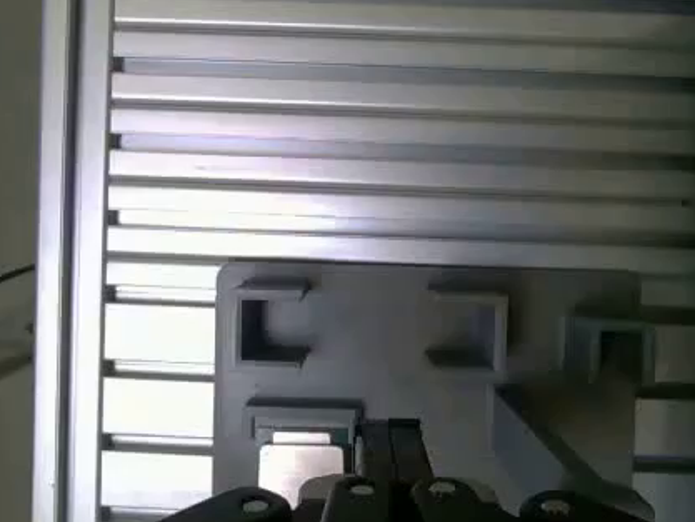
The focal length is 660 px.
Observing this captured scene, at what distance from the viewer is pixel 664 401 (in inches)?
13.65

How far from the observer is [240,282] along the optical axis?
33.6 centimetres

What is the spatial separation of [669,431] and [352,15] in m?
0.272

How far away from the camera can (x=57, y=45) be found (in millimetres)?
334

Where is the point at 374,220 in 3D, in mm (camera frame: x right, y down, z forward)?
(14, -21, 342)

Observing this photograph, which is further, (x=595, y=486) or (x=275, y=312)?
(x=275, y=312)

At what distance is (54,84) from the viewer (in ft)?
1.098

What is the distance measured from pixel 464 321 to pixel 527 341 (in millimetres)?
34

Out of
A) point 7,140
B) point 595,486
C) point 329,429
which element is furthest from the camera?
point 7,140

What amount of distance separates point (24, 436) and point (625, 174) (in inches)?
46.34

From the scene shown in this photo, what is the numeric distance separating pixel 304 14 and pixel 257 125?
6.2cm

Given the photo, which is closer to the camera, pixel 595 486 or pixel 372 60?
pixel 595 486

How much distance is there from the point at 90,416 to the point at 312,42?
228 mm

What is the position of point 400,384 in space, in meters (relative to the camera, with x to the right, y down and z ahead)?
(0.027, 0.063, 0.340)

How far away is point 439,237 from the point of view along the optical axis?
1.123 ft

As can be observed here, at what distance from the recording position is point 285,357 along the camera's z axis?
1.021ft

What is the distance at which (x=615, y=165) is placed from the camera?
0.339 meters

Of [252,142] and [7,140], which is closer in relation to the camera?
[252,142]

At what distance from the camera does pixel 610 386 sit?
341mm

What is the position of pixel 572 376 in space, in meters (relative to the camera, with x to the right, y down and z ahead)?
(0.114, 0.058, 0.337)

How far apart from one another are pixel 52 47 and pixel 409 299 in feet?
0.739

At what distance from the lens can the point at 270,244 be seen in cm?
34.2

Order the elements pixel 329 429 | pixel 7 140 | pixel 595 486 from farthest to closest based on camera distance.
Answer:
pixel 7 140 > pixel 329 429 > pixel 595 486
